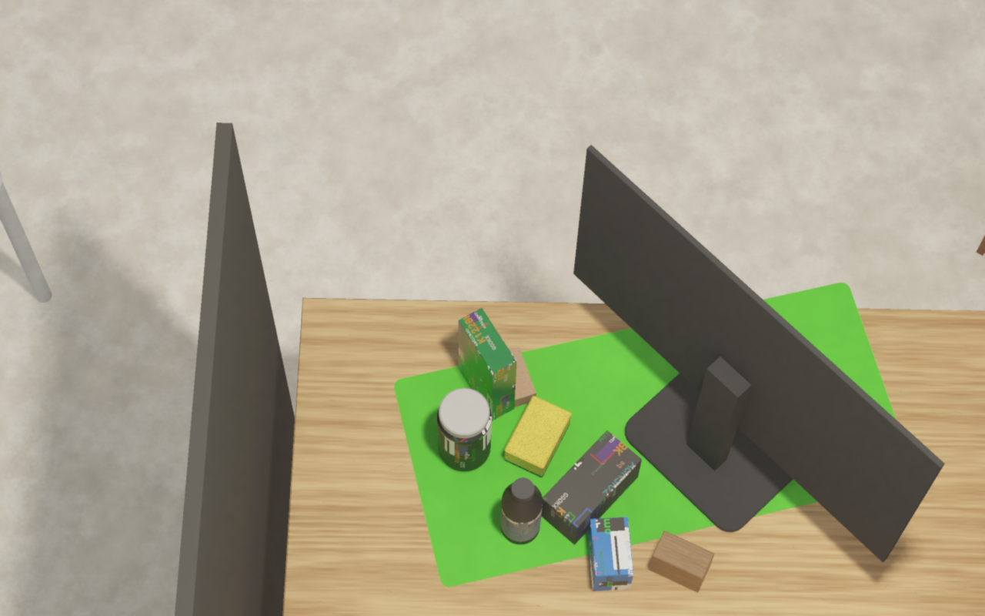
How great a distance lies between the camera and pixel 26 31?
3.82 m

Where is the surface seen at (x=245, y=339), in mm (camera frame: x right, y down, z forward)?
(-327, 42, 2677)

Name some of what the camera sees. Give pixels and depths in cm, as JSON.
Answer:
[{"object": "monitor", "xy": [740, 380], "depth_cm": 257.7}, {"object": "jar", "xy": [464, 430], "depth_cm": 269.4}]

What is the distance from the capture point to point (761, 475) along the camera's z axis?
2810mm

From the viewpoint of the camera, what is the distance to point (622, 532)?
2713 millimetres

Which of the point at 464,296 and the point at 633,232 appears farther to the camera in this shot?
the point at 464,296

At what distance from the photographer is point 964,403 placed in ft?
9.42

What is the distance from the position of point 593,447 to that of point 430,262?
94.6cm

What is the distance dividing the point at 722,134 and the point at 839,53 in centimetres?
29.1

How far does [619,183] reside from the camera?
247.9 cm

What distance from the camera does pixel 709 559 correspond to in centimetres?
270.3

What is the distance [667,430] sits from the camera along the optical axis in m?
2.84

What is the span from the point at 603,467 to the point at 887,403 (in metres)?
0.44

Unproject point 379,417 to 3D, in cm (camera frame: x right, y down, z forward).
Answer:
(-15.9, 15.5, 285.3)

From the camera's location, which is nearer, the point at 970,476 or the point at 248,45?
the point at 970,476

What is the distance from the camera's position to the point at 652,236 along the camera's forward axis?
2507 mm

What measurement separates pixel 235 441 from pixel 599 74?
145.5 centimetres

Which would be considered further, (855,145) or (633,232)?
(855,145)
